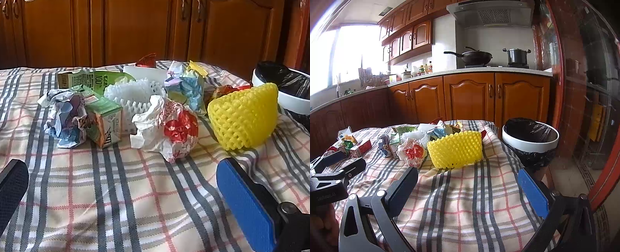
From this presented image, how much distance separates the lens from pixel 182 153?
279mm

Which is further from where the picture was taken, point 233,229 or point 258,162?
point 258,162

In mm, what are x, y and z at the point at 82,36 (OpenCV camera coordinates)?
(-340, -417, 994)

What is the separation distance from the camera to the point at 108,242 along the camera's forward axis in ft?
0.603

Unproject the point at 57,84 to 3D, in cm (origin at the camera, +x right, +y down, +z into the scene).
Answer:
(-18.2, -7.6, 40.1)

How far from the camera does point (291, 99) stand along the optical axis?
1.283 ft

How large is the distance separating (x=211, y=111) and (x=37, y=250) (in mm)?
244

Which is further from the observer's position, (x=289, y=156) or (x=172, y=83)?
(x=172, y=83)

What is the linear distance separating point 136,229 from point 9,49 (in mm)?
1246

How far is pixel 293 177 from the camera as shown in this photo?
0.244 m

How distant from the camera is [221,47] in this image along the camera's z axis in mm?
991

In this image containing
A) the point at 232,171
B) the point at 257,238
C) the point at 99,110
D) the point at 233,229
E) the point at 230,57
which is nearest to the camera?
the point at 257,238

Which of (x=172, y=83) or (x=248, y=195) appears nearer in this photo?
(x=248, y=195)

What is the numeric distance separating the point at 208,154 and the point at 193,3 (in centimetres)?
81.9

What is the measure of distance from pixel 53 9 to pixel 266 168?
1.085 m

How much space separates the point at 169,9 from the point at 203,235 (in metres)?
0.938

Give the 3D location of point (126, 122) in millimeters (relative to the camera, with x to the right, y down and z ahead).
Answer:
(-38, -4, 316)

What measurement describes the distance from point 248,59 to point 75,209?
1039 millimetres

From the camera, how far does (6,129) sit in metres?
0.281

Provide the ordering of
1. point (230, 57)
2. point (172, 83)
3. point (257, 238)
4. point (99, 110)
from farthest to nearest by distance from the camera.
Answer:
point (230, 57), point (172, 83), point (99, 110), point (257, 238)

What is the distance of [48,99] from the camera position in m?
0.259

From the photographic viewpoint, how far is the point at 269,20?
35.54 inches

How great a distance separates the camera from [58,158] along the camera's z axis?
0.261 m
